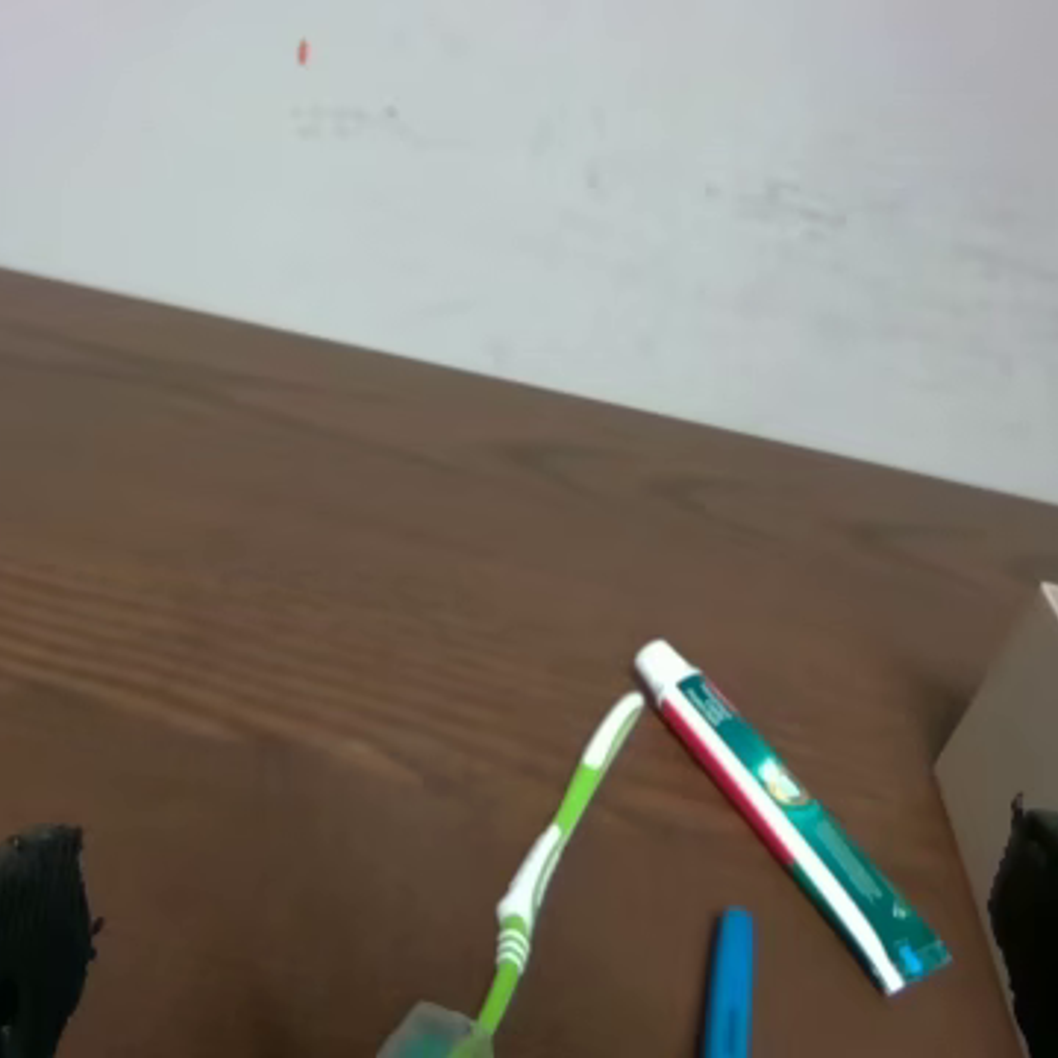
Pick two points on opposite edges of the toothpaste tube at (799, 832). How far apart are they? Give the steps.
True span ≈ 14.4 cm
Edges: (645, 647), (920, 977)
Span in the image = √((920 - 645)² + (977 - 647)²) = 430 px
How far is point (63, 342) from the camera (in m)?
0.546
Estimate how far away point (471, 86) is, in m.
0.540
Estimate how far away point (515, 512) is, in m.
0.482
